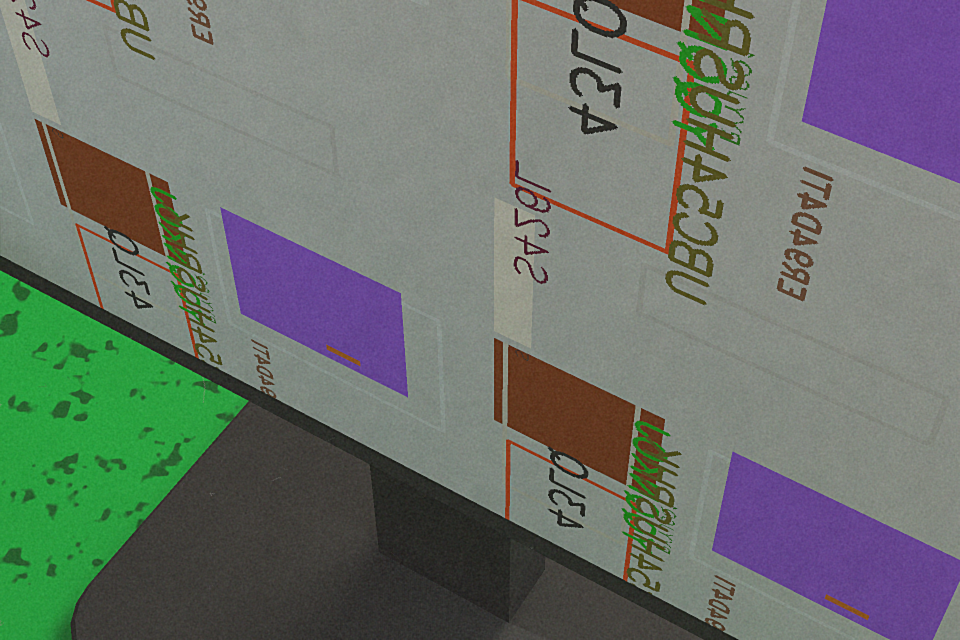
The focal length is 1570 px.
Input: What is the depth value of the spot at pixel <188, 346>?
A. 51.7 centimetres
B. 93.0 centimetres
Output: A
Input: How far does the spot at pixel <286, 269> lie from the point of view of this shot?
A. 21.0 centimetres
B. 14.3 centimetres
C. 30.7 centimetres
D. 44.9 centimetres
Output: D
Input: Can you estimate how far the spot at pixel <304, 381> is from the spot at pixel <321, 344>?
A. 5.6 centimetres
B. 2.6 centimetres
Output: B
